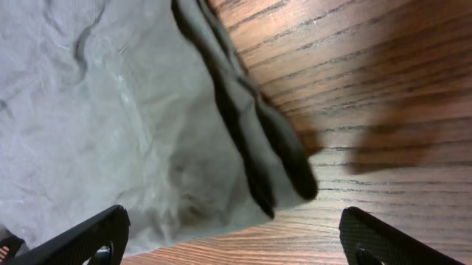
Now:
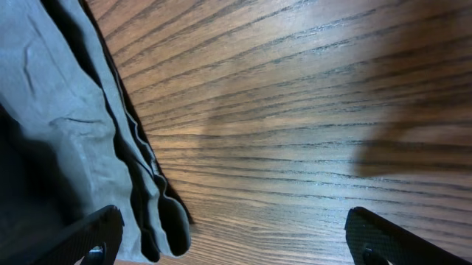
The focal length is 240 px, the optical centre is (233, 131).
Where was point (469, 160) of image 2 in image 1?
[357, 158]
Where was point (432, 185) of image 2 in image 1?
[338, 181]
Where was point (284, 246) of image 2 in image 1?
[242, 246]
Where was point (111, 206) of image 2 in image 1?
on the gripper
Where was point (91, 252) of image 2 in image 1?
on the gripper
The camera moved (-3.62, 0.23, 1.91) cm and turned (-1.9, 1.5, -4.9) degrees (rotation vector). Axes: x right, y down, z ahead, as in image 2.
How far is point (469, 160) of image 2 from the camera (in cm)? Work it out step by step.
In image 1: (357, 158)
Lens distortion: small
Corrected for the turn = (357, 158) rotated by (1.9, -1.5, 4.9) degrees = (346, 160)
Parallax in x = 346 − 469 = -123 px
Pixels from centre = 346 − 233 = 113 px
Depth = (focal length × move right − pixels from centre × move ahead) / parallax = (240 × (-3.62) − 113 × 1.91) / (-123) = (-868.8 − 215.83) / (-123) = -1084.63 / (-123) = 8.8 cm
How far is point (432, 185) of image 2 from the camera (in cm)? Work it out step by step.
In image 1: (338, 181)
Lens distortion: small
Corrected for the turn = (338, 181) rotated by (1.9, -1.5, 4.9) degrees = (326, 181)
Parallax in x = 326 − 432 = -106 px
Pixels from centre = 326 − 233 = 93 px
Depth = (focal length × move right − pixels from centre × move ahead) / parallax = (240 × (-3.62) − 93 × 1.91) / (-106) = (-868.8 − 177.63) / (-106) = -1046.43 / (-106) = 9.9 cm
